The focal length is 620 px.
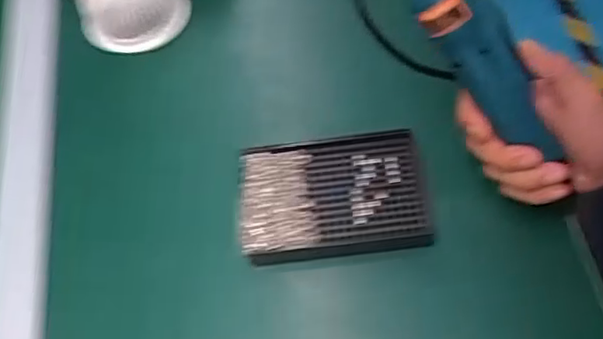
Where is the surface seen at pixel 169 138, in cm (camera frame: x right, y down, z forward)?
(-11.3, -2.7, 53.3)

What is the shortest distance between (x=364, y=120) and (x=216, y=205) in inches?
5.88

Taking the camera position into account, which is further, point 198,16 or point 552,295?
point 198,16

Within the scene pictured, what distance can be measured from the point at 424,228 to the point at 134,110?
10.37 inches

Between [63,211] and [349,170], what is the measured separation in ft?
0.736

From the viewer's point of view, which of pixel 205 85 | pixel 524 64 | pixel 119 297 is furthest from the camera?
pixel 205 85

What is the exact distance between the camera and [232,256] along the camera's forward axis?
52.2 centimetres

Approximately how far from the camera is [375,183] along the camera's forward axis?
465mm

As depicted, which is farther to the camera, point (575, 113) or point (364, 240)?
point (364, 240)

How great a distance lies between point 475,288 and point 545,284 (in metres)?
0.048

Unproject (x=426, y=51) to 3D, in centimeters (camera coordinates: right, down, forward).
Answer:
(7.9, -7.4, 39.0)

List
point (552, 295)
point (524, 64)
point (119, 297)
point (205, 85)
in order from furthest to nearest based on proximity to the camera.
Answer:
1. point (205, 85)
2. point (119, 297)
3. point (552, 295)
4. point (524, 64)

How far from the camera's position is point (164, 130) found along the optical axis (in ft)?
1.748

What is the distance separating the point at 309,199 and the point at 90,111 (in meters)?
0.203

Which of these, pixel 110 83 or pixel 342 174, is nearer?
pixel 342 174

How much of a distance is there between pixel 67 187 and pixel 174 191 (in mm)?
84

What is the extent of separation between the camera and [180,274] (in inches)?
19.98

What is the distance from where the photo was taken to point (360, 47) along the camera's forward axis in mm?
568

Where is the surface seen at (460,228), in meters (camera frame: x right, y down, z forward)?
(0.116, 0.043, 0.450)

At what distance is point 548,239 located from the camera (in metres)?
0.442

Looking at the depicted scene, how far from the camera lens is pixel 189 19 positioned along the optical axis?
568 mm

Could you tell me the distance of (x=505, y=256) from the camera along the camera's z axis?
44.2 cm

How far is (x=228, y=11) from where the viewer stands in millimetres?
579
